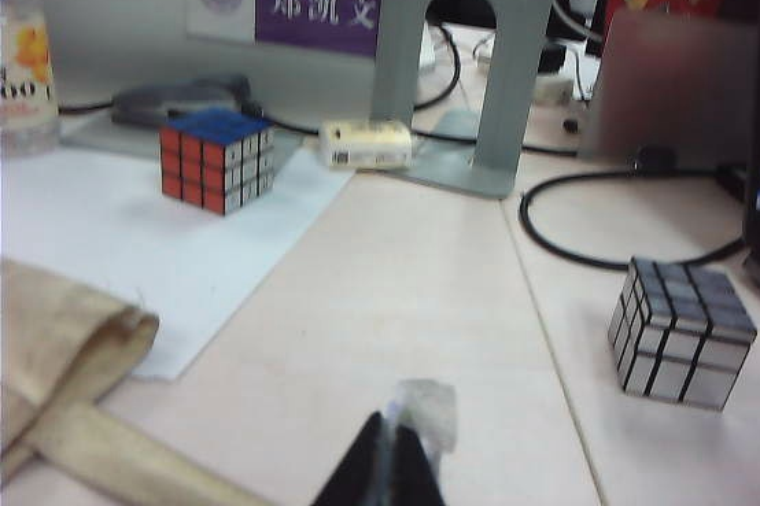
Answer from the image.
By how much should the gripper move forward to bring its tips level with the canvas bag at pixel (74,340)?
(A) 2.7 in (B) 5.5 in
B
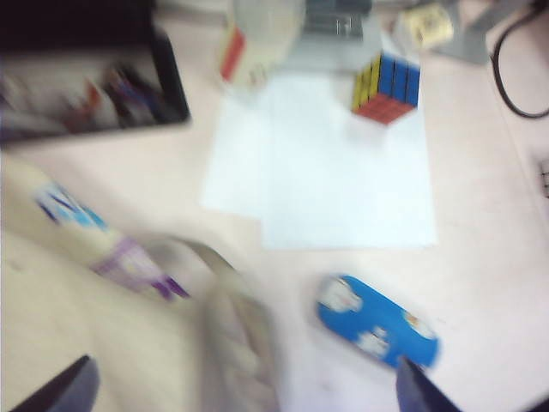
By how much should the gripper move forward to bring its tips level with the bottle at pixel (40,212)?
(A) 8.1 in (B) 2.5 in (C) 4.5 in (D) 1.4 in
A
